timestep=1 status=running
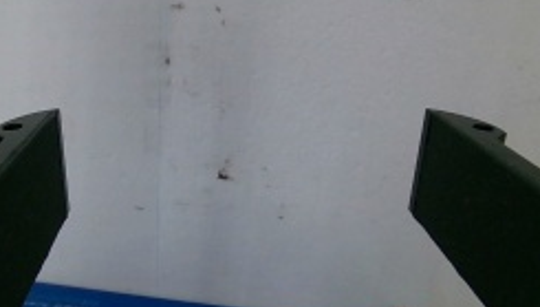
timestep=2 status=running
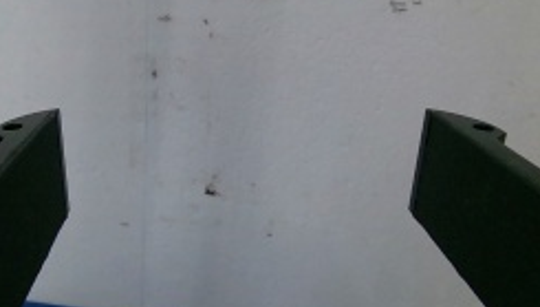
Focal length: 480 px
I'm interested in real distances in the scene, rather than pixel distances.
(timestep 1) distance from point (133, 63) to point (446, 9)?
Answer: 17.5 centimetres
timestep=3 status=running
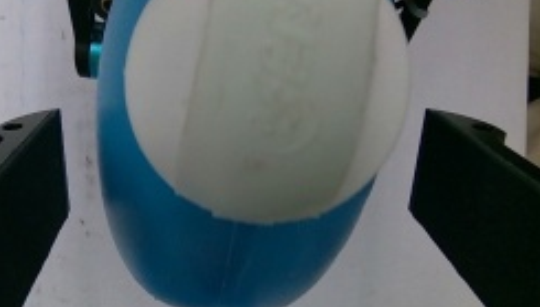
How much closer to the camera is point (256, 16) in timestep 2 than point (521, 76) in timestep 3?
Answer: 4.2 centimetres
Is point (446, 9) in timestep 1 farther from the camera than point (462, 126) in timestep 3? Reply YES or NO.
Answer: YES
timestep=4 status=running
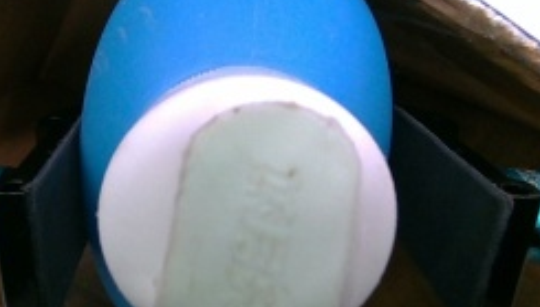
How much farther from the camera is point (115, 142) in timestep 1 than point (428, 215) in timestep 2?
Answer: 17.1 centimetres
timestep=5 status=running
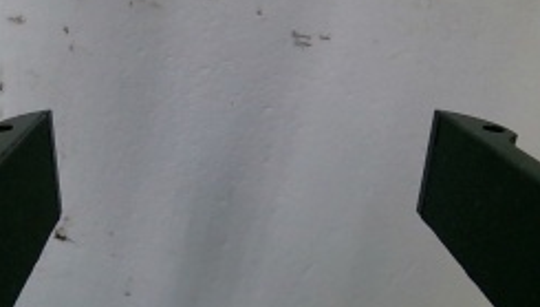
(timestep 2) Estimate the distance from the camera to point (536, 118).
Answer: 27.3 centimetres
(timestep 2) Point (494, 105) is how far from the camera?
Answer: 27.2 centimetres
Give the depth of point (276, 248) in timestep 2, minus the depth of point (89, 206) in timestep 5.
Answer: 7.1 centimetres
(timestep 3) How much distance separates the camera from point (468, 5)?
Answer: 29.6 centimetres
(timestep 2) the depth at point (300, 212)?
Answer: 28.4 centimetres
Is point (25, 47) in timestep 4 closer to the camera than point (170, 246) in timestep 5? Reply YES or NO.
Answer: YES
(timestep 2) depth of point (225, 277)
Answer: 29.2 centimetres
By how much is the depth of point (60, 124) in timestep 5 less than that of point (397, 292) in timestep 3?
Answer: 9.9 centimetres
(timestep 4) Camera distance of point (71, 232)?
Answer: 8.1 centimetres
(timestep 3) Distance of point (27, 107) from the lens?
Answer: 27.0 centimetres
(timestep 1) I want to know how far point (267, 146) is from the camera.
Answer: 28.4 centimetres
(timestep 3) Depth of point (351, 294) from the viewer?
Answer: 30.3 centimetres
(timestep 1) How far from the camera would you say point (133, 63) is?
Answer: 27.4 centimetres
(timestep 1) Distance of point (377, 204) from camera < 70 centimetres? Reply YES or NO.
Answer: YES
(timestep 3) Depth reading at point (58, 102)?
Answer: 27.2 centimetres
